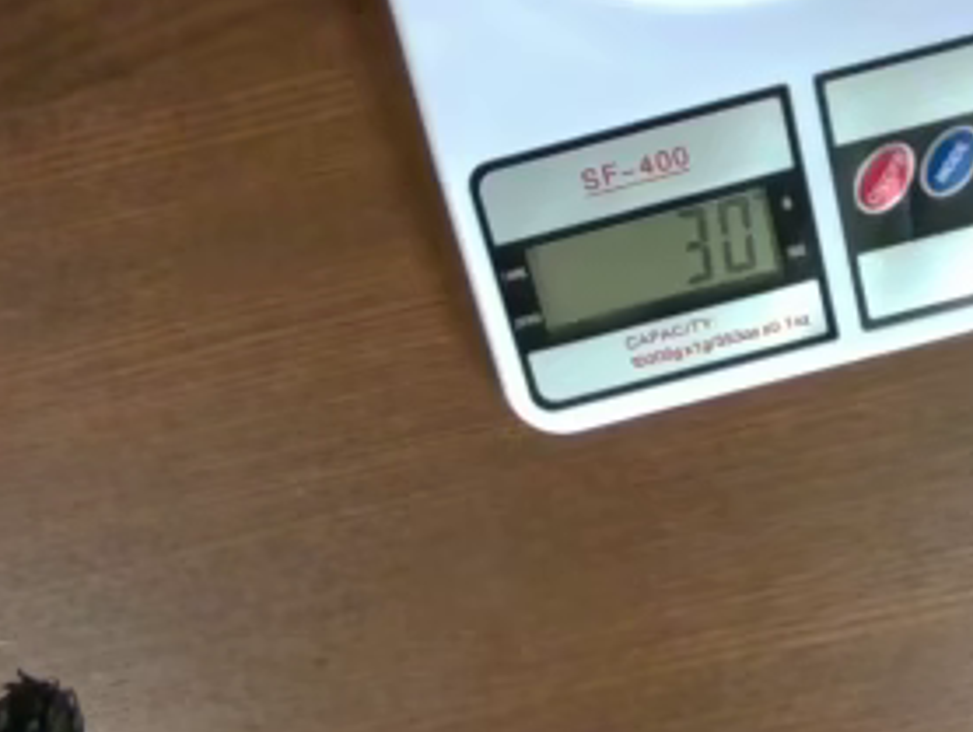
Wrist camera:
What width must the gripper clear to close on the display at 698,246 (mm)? 19 millimetres
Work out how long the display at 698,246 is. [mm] 51 millimetres
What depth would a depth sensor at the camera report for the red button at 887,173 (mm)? 239 millimetres
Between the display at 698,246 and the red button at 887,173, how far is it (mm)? 43 millimetres
